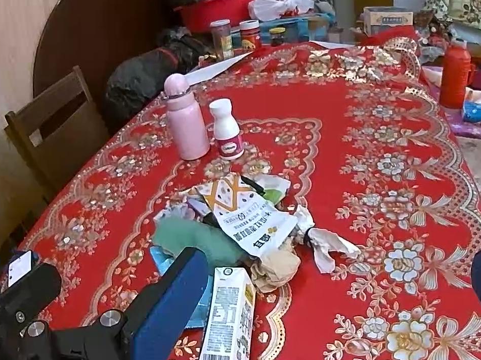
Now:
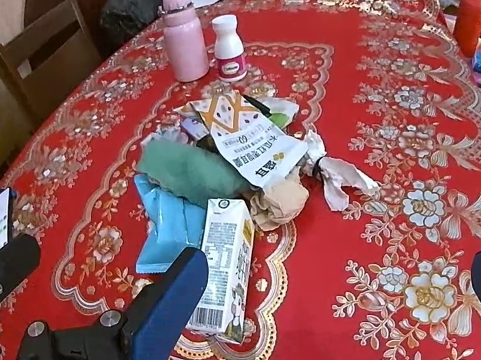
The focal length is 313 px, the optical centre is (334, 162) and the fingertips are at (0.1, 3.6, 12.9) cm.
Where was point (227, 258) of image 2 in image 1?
[232, 315]
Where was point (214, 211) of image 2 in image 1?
[220, 278]
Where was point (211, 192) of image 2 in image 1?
[217, 261]
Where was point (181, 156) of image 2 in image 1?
[189, 231]
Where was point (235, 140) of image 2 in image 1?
[235, 217]
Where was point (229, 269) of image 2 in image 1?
[234, 324]
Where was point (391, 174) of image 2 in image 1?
[373, 237]
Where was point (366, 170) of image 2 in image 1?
[350, 237]
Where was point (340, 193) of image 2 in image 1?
[327, 258]
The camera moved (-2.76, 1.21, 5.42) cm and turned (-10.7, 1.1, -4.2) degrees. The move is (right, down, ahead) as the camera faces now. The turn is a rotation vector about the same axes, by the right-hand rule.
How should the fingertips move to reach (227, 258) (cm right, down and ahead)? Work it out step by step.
Match in image 1: (232, 315)
Lens distortion: too large to triangulate
Estimated depth ≈ 22.8 cm
Right of the camera ≈ -8.5 cm
Down from the camera ≈ 7.5 cm
From the fingertips = (right, down, depth) - fingertips = (-8.5, 7.5, 22.8) - (0.1, 3.6, 12.9) = (-8.6, 3.9, 9.9) cm
Between the fingers? no
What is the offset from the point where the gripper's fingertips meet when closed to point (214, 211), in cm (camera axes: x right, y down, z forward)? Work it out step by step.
Match in image 1: (220, 278)
Lens distortion: too large to triangulate
Estimated depth ≈ 25.6 cm
Right of the camera ≈ -10.5 cm
Down from the camera ≈ 4.3 cm
From the fingertips = (right, down, depth) - fingertips = (-10.5, 4.3, 25.6) - (0.1, 3.6, 12.9) = (-10.6, 0.7, 12.7) cm
Between the fingers? no
